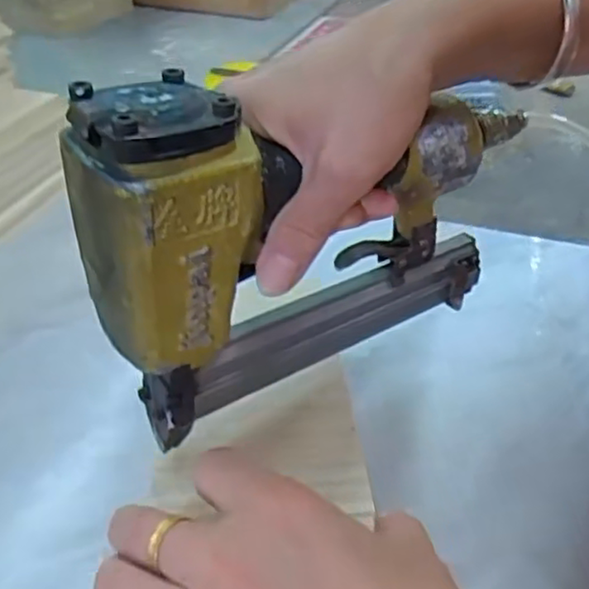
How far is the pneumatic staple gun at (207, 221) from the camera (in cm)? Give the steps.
Edges: (63, 129), (524, 126)
Physical span ≈ 21.1 cm
Span in the image = √((524 − 63)² + (129 − 126)²) = 461 px
Focal length ≈ 660 px
Depth = focal length × physical span ÷ span in the image = 660 × 21.1 ÷ 461 = 30.2 cm
